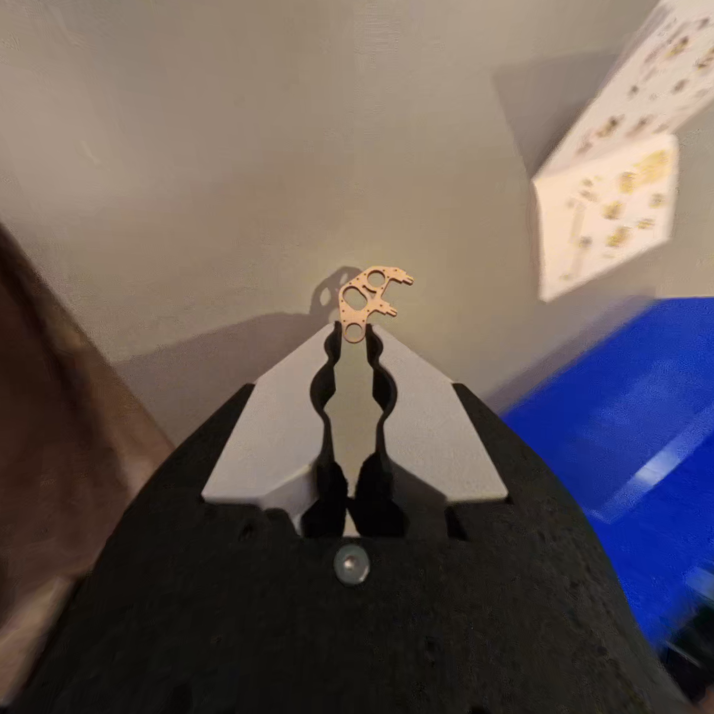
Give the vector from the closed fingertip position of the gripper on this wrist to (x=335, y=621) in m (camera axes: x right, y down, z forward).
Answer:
(-0.002, 0.054, -0.109)

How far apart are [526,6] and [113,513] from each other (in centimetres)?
39.1

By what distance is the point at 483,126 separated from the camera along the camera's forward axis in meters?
0.19

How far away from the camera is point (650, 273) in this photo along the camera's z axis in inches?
11.62

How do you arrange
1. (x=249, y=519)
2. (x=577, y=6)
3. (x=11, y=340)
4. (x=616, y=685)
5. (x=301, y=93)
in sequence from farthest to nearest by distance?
(x=577, y=6), (x=301, y=93), (x=11, y=340), (x=249, y=519), (x=616, y=685)

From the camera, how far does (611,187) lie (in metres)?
0.24

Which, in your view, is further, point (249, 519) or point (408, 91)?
point (408, 91)

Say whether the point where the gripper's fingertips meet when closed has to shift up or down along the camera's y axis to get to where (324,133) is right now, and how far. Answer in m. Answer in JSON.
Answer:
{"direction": "up", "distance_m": 0.099}

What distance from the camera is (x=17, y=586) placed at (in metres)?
0.17

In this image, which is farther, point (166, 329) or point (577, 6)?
point (577, 6)

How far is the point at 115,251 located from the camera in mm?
131

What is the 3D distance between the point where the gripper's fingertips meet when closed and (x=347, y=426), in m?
0.08

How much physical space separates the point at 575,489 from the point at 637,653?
0.512ft

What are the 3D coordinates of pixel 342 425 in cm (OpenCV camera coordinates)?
(-0.9, 4.5, 19.7)

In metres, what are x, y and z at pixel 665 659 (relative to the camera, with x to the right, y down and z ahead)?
(1.217, 1.193, 1.181)

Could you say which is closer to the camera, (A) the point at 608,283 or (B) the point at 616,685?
(B) the point at 616,685

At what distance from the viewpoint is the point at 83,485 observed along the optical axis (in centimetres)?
15.9

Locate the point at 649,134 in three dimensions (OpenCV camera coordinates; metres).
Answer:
(0.228, -0.173, 0.233)

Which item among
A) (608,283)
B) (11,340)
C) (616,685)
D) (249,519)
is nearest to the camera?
(616,685)

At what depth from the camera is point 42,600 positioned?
18.4 cm

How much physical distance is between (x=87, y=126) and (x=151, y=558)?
6.28 inches

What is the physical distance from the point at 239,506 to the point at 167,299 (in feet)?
0.39

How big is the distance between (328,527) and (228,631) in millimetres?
181

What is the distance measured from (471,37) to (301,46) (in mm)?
103

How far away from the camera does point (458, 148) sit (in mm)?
184

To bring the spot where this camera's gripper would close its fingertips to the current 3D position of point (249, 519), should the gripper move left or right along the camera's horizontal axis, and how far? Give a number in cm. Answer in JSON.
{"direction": "left", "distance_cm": 2.1}

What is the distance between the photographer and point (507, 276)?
223mm
